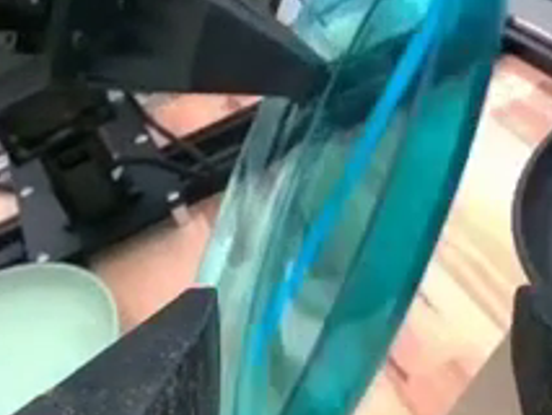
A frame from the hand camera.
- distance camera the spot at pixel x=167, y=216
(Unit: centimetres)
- 65 centimetres
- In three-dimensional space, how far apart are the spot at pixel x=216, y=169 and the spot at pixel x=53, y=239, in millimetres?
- 137 millimetres
